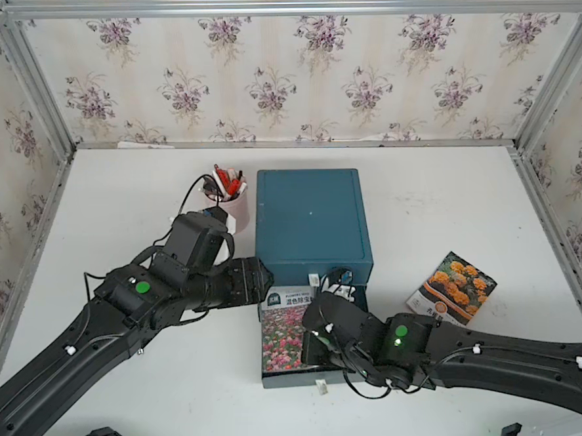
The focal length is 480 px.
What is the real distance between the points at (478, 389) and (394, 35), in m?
0.77
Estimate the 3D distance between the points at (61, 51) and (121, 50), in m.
0.13
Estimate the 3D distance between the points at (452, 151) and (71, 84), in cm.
95.3
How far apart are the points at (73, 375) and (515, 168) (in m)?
1.11
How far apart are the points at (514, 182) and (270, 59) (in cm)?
66.5
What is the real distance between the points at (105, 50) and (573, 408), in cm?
103.3
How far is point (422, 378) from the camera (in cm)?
55.2
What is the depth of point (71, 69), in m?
1.08
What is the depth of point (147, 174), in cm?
121.8
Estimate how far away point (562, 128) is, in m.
1.14
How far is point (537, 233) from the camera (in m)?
1.07
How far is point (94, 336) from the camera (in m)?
0.48
